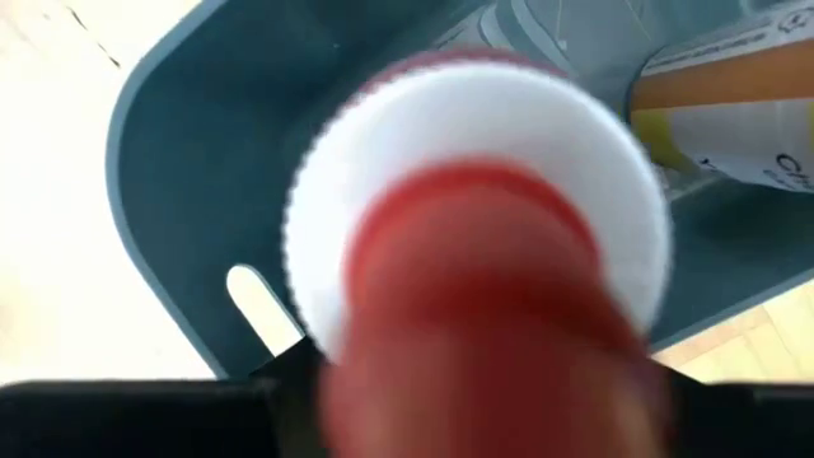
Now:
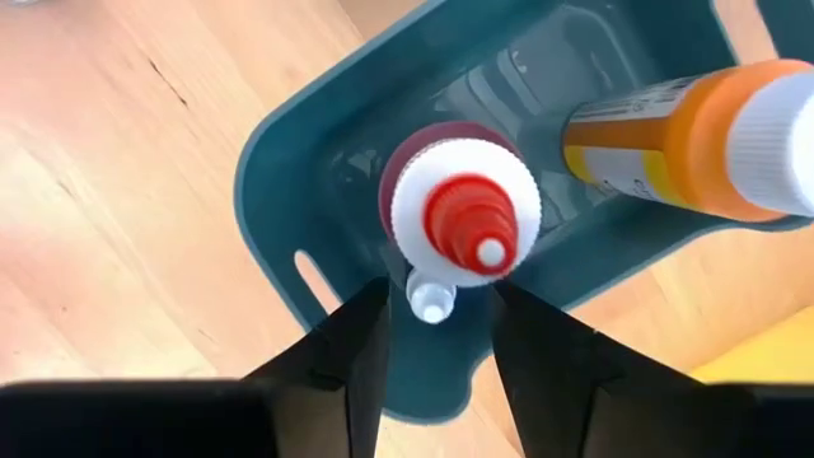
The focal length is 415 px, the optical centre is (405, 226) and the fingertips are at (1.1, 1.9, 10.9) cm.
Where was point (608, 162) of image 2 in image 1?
[719, 129]
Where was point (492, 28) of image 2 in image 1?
out of view
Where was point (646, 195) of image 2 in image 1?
[796, 182]
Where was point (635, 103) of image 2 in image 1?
[783, 19]
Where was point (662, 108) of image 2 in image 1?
out of view
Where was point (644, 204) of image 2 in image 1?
[758, 196]
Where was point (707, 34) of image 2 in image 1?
out of view
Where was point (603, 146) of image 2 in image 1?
[713, 103]
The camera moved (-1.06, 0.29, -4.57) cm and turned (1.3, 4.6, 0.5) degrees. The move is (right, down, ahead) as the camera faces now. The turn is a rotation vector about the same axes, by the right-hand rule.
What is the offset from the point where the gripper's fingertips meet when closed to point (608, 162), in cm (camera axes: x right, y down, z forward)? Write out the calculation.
Same point in image 1: (719, 129)
Lens distortion: small
Without the rotation = (719, 129) rotated by (-1.3, -4.6, -0.5) degrees = (667, 141)
Parallax in x = 667 - 608 = 59 px
Pixels from centre = 667 - 405 = 262 px
Depth = (focal length × move right - pixels from centre × move ahead) / parallax = (415 × (-1.06) - 262 × (-4.57)) / 59 = (-439.9 - (-1197.34)) / 59 = 757.44 / 59 = 12.8 cm
Right of the camera = (x - centre x) × depth / focal length = (608 - 405) × 12.8 / 415 = 6.3 cm
Down from the camera = (y - centre y) × depth / focal length = (162 - 226) × 12.8 / 415 = -2.0 cm
From the fingertips = (right, down, depth) - fingertips = (6.3, -2.0, 12.8) - (1.1, 1.9, 10.9) = (5.2, -3.9, 1.9) cm
Between the fingers? no
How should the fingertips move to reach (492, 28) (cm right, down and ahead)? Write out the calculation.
Same point in image 1: out of view, so can't triangulate
Estimated depth ≈ 14.7 cm
Right of the camera = (x - centre x) × depth / focal length = (492 - 405) × 14.7 / 415 = 3.1 cm
Down from the camera = (y - centre y) × depth / focal length = (28 - 226) × 14.7 / 415 = -7.0 cm
From the fingertips = (right, down, depth) - fingertips = (3.1, -7.0, 14.7) - (1.1, 1.9, 10.9) = (2.0, -8.9, 3.8) cm
Between the fingers? no
